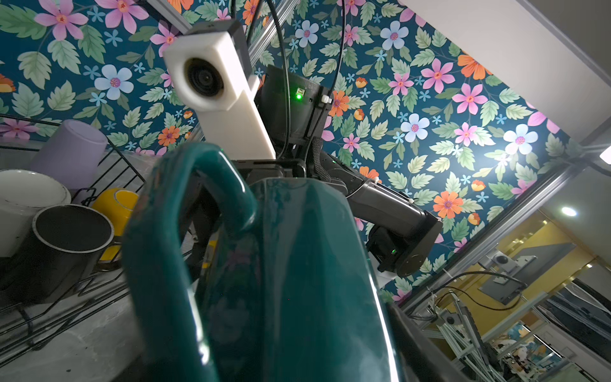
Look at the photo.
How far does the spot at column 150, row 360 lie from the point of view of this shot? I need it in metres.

The camera is 0.048 m from the spot at column 150, row 360.

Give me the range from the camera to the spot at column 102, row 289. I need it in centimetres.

That's 36.1 cm.

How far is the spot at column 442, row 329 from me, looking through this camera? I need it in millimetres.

About 818 mm.

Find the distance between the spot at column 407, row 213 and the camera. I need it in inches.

It's about 13.3 in away.

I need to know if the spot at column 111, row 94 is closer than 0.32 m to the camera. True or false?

False.

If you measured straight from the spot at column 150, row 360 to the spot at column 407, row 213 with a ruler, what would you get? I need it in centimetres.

Around 36.1 cm.

